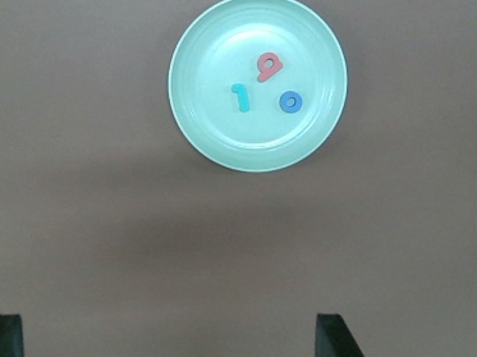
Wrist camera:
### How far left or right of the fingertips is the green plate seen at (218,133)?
Right 28 mm

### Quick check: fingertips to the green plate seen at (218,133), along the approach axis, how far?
412 mm

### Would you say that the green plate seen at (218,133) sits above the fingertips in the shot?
Yes

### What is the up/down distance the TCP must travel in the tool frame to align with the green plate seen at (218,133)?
Up 31 mm

